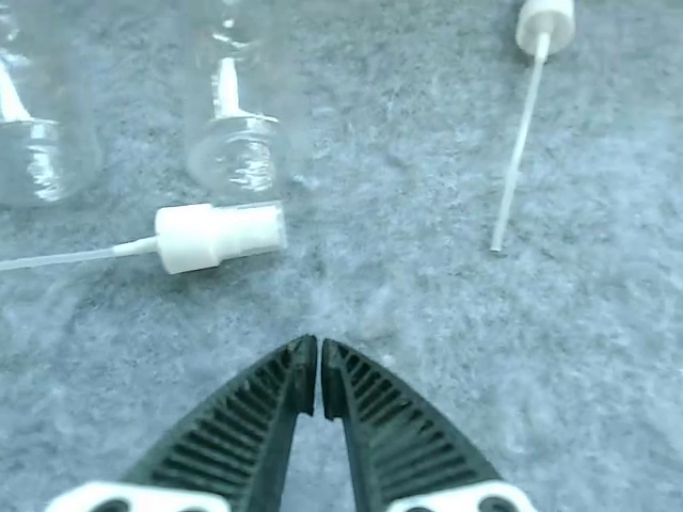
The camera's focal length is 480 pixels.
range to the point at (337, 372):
114mm
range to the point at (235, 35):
219mm
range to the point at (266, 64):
212mm
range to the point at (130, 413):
150mm
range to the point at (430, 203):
182mm
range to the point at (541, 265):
172mm
